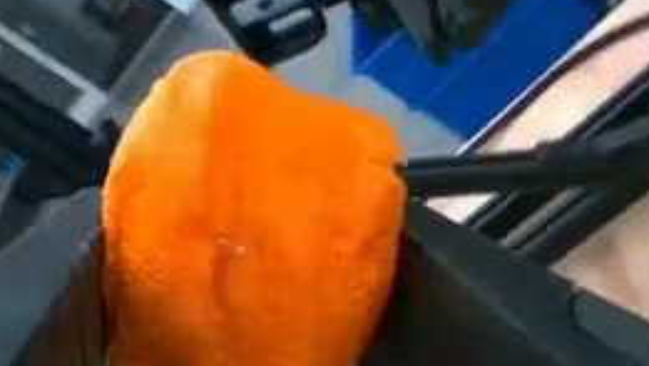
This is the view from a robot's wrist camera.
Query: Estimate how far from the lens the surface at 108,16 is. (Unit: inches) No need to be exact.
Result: 186 inches
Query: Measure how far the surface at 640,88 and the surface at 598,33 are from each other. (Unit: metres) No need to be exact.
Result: 0.12 metres
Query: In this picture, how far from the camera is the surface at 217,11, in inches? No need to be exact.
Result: 13 inches
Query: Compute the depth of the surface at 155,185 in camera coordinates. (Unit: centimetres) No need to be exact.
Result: 9 centimetres
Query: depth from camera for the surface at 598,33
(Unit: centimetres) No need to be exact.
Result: 67 centimetres
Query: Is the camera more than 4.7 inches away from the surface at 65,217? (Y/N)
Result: N
